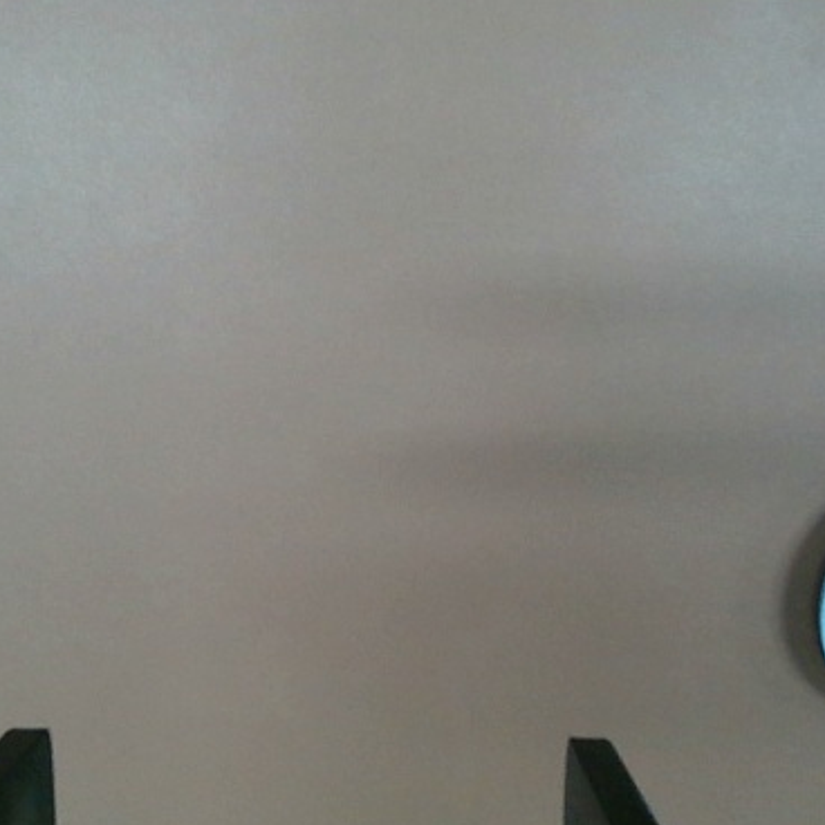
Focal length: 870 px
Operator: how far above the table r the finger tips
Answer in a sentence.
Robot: I'd estimate 399 mm.
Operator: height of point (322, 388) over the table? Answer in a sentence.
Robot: Its height is 0 mm.
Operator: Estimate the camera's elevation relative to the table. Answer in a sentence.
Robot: It's 542 mm up.
